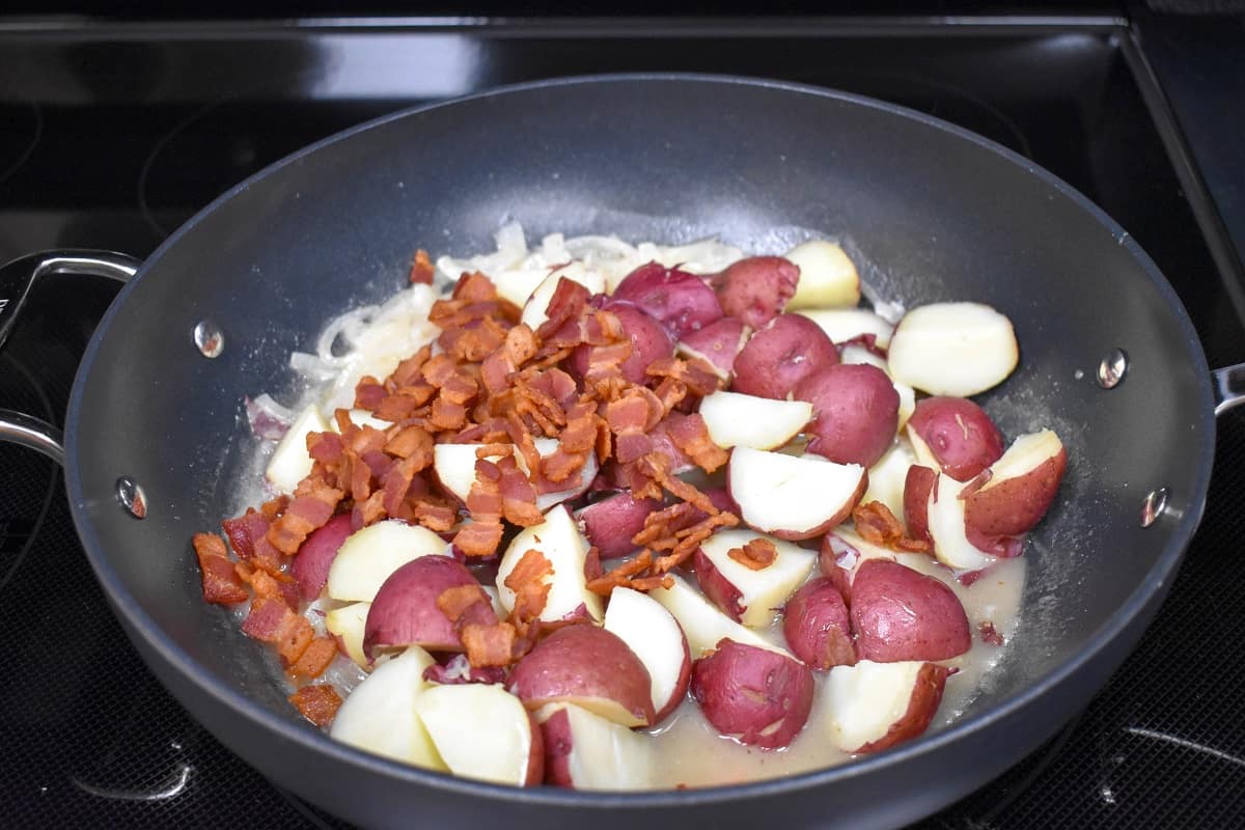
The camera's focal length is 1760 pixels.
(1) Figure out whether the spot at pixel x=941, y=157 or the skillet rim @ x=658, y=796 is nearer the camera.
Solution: the skillet rim @ x=658, y=796
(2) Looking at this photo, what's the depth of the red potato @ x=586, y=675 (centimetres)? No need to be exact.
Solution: 52 centimetres
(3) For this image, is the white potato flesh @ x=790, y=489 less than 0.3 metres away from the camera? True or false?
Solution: false
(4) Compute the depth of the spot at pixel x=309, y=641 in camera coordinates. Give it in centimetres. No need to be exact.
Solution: 58 centimetres
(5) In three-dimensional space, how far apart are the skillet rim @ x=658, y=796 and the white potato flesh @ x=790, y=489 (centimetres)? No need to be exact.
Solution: 16 centimetres
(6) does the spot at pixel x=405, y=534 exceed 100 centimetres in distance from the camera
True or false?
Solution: false
